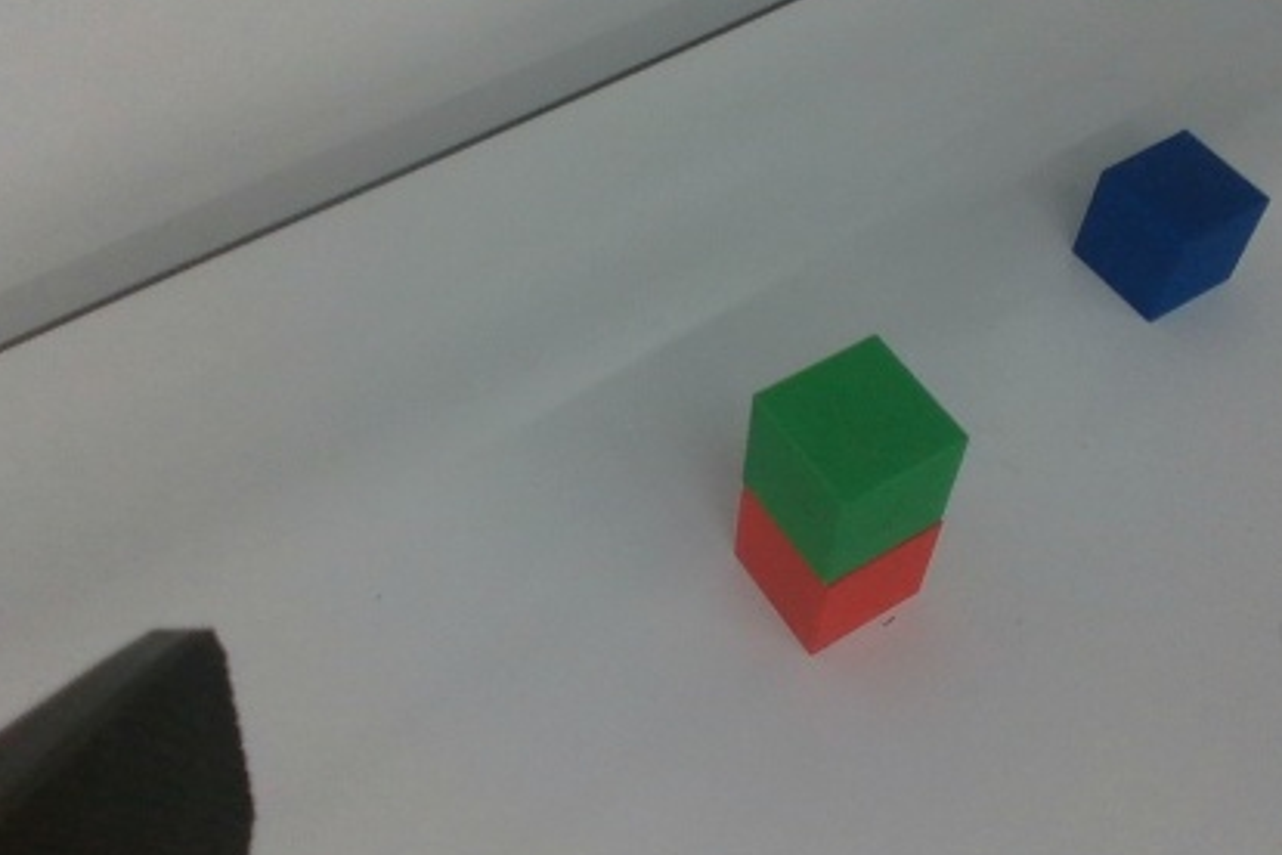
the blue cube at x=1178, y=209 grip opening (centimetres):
7
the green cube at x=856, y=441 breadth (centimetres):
6
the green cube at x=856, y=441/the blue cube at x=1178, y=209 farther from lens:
blue cube
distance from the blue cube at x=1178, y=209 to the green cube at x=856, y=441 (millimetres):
231
